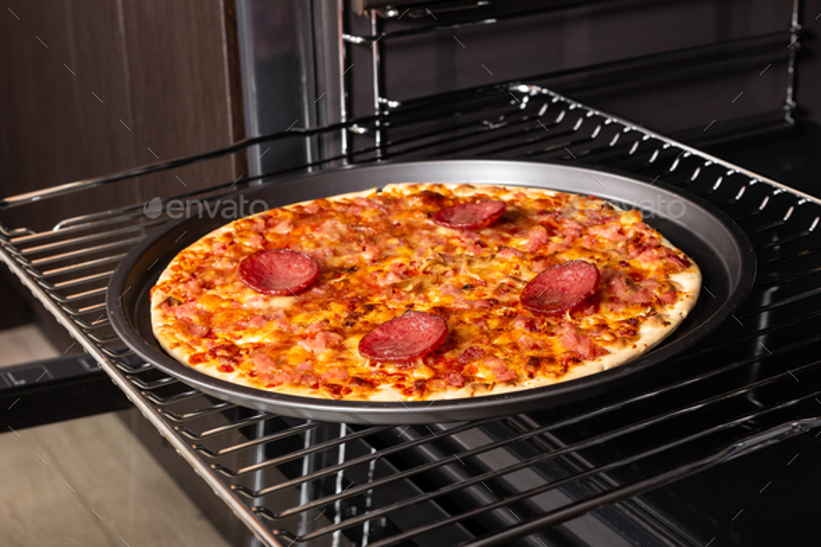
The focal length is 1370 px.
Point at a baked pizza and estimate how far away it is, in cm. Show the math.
Location: (423, 292)
Edge pixels: (152, 309), (699, 280)
Apparent span = √((699 − 152)² + (309 − 280)²) = 548 px
Physical span ≈ 27.1 cm
Depth = focal length × physical span / apparent span = 1370 × 27.1 / 548 = 67.8 cm
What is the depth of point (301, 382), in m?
0.611
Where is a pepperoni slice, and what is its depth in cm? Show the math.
Location: (405, 337)
Edge pixels: (359, 350), (447, 326)
Apparent span = √((447 − 359)² + (350 − 326)²) = 91 px
Physical span ≈ 4.2 cm
Depth = focal length × physical span / apparent span = 1370 × 4.2 / 91 = 63.2 cm
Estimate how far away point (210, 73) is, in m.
0.908
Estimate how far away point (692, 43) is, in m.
0.972
